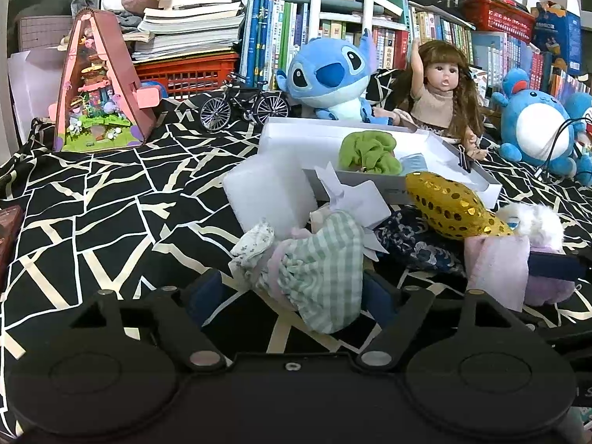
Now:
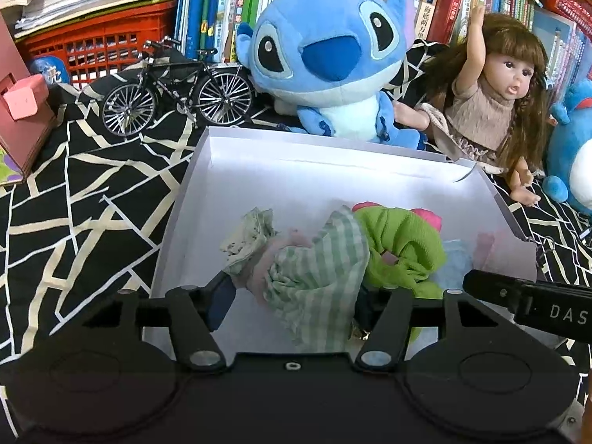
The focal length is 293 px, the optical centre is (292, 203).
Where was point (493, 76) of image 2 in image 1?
[431, 78]
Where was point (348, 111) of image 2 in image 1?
[344, 106]
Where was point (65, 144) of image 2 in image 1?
[169, 133]
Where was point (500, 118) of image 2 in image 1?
[444, 105]
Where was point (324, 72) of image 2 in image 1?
[327, 82]
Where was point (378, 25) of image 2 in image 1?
[352, 57]
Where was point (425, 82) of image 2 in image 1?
[394, 96]
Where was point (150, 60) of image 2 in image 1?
[230, 85]
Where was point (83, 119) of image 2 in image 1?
[178, 122]
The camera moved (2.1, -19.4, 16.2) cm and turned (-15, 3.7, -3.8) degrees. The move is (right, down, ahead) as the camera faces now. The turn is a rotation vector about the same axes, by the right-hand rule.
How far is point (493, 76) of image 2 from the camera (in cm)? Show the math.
In image 1: (431, 78)
Lens distortion: too large to triangulate
Estimated depth ≈ 26.4 cm
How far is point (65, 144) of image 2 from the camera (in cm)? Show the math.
In image 1: (169, 133)
Lens distortion: too large to triangulate
Estimated depth ≈ 25.5 cm
